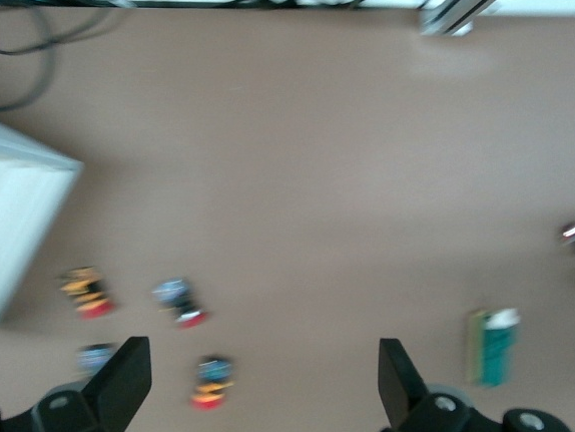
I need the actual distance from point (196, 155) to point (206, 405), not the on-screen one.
39.2 cm
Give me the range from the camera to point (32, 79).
58.6 cm
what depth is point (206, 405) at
60.4 cm
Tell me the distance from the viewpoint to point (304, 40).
63.4 cm
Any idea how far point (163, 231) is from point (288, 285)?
21.8 cm
